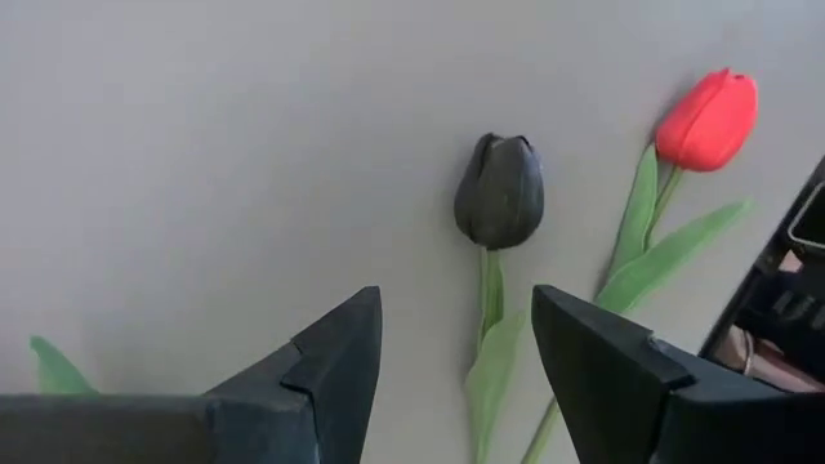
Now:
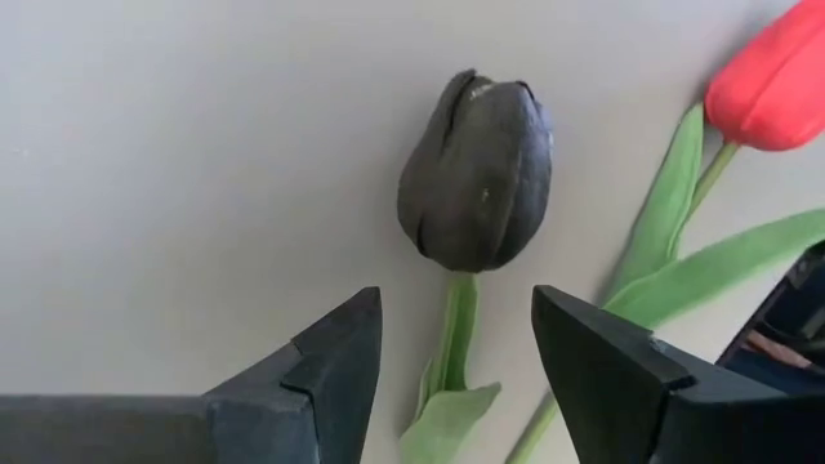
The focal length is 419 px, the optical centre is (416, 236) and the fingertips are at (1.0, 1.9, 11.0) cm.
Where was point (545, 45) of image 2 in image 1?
[541, 112]
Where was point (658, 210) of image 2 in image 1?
[633, 218]
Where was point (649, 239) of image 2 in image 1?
[630, 238]
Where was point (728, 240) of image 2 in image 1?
[675, 232]
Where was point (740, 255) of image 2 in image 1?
[684, 242]
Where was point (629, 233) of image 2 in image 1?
[617, 235]
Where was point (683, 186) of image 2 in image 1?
[648, 200]
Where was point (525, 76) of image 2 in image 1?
[524, 132]
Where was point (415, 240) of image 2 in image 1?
[465, 230]
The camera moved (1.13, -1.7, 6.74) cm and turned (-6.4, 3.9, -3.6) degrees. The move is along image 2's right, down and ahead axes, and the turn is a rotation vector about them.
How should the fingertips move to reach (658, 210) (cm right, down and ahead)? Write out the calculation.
Match in image 1: (633, 218)
Lens distortion: small
With the camera's turn undone = (633, 218) rotated by (6.4, -3.9, 3.6) degrees = (602, 185)
Disparity in x = 602 - 658 = -56 px
Pixels from centre = 602 - 416 = 186 px
Depth = (focal length * move right - pixels from centre * move ahead) / disparity = (419 * 1.13 - 186 * 6.74) / (-56) = (473.47 - 1253.64) / (-56) = -780.17 / (-56) = 13.9 cm
Right of the camera = (x - centre x) * depth / focal length = (658 - 416) * 13.9 / 419 = 8.0 cm
Down from the camera = (y - centre y) * depth / focal length = (210 - 236) * 13.9 / 419 = -0.9 cm
From the fingertips = (right, down, depth) - fingertips = (8.0, -0.9, 13.9) - (1.0, 1.9, 11.0) = (7.0, -2.8, 2.9) cm
Between the fingers? no
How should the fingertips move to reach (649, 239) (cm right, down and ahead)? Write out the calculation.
Match in image 1: (630, 238)
Lens distortion: small
With the camera's turn undone = (630, 238) rotated by (6.4, -3.9, 3.6) degrees = (597, 204)
Disparity in x = 597 - 649 = -52 px
Pixels from centre = 597 - 416 = 181 px
Depth = (focal length * move right - pixels from centre * move ahead) / disparity = (419 * 1.13 - 181 * 6.74) / (-52) = (473.47 - 1219.94) / (-52) = -746.47 / (-52) = 14.4 cm
Right of the camera = (x - centre x) * depth / focal length = (649 - 416) * 14.4 / 419 = 8.0 cm
Down from the camera = (y - centre y) * depth / focal length = (239 - 236) * 14.4 / 419 = 0.1 cm
From the fingertips = (right, down, depth) - fingertips = (8.0, 0.1, 14.4) - (1.0, 1.9, 11.0) = (7.0, -1.8, 3.4) cm
Between the fingers? no
